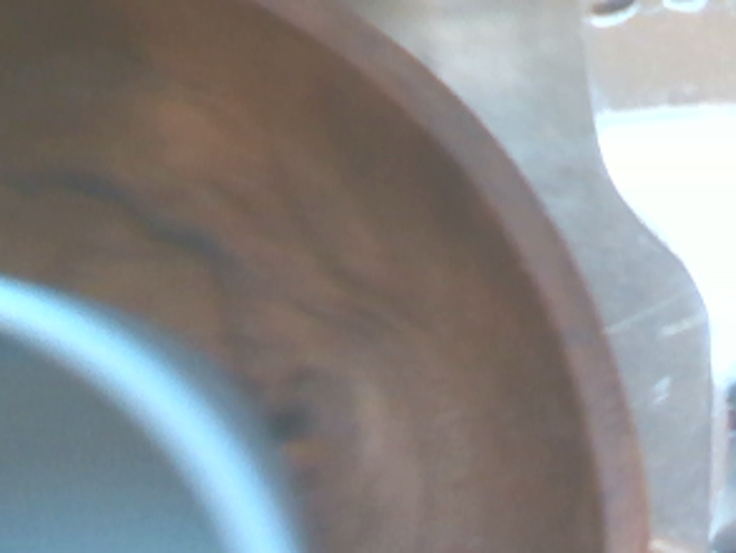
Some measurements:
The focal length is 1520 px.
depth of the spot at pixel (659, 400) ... 22.8 centimeters.
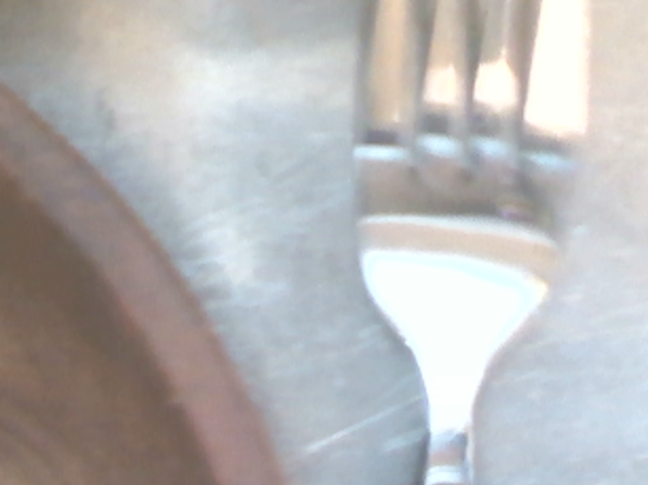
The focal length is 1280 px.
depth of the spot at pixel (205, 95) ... 15.6 centimeters.
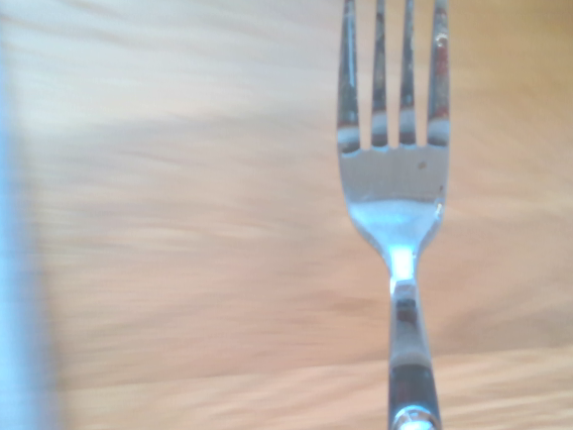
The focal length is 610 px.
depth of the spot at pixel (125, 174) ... 23.1 centimeters.
